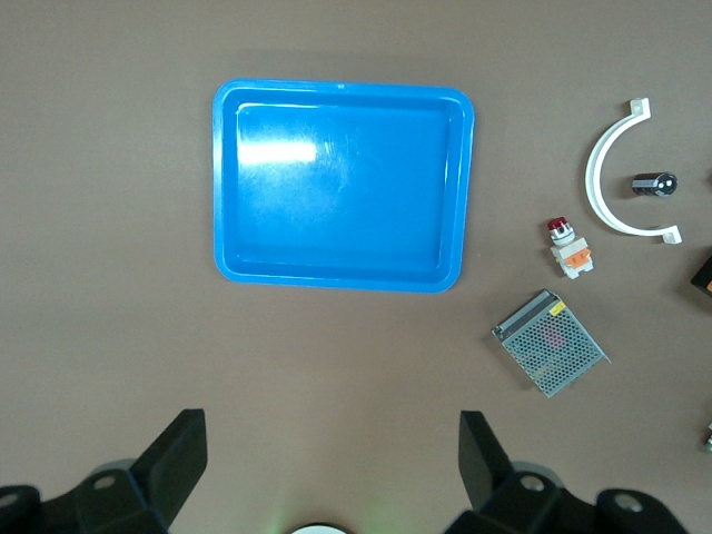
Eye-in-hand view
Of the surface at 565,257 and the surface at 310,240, the surface at 310,240 is lower.
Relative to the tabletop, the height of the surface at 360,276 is 16 mm.
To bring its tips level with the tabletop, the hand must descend 455 mm.
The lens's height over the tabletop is 604 mm.
